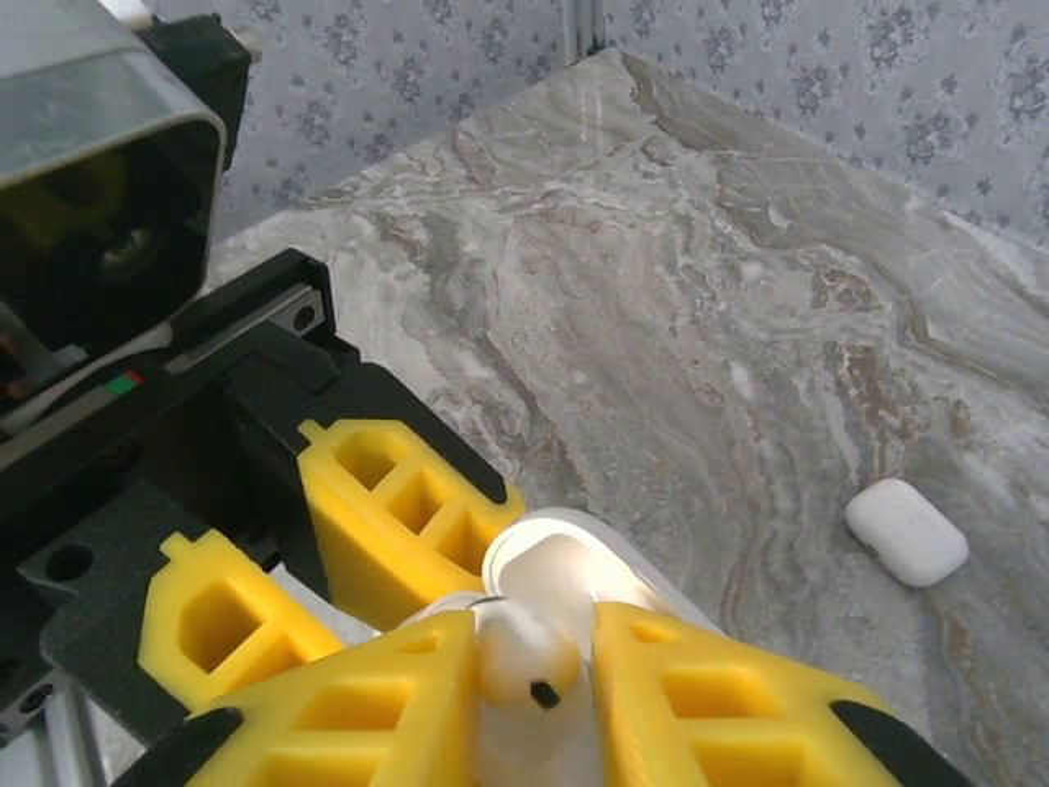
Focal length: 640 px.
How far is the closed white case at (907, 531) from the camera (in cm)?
36.7
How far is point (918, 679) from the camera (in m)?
0.327
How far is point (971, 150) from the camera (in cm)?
50.6
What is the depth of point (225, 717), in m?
0.063
